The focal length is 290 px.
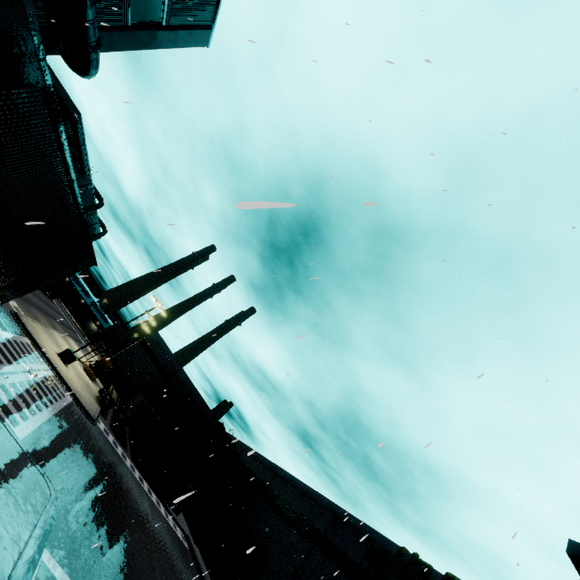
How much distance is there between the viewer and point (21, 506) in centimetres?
797

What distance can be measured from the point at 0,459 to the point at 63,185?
8445mm

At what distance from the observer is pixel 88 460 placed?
54.9 feet

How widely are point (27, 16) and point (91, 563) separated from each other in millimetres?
14770

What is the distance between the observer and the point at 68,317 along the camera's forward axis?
77.8 metres

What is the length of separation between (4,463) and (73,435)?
10460 mm

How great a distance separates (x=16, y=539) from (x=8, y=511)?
0.78 m

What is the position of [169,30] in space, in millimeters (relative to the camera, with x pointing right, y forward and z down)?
(-5386, 13008, -11646)

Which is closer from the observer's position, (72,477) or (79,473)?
(72,477)

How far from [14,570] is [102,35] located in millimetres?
17195

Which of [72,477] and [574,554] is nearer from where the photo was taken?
[72,477]

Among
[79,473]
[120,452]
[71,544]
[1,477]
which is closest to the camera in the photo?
[1,477]

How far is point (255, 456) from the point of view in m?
39.7

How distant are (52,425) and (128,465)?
14255mm

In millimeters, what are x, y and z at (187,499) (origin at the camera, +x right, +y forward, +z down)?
(-11112, 31328, 22664)

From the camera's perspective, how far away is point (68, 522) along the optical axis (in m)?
10.4

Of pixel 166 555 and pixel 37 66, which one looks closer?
pixel 37 66

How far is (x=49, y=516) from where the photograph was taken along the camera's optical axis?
29.0 ft

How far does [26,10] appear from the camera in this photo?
285cm

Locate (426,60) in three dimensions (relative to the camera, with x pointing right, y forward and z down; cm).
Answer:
(190, 404, -320)

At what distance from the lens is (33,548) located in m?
7.27

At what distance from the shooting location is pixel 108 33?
11.7 metres

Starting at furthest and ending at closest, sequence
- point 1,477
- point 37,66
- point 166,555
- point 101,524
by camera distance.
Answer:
1. point 166,555
2. point 101,524
3. point 1,477
4. point 37,66
